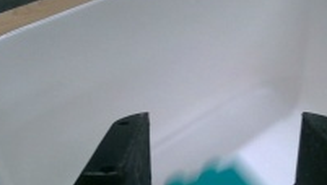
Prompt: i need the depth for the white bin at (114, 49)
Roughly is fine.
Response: 8 inches.

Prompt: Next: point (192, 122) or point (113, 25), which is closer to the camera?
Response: Point (113, 25).

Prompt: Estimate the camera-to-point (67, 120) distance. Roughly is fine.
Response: 8 inches.

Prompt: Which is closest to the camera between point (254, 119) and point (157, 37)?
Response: Point (157, 37).

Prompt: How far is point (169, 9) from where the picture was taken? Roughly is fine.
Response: 8 inches.

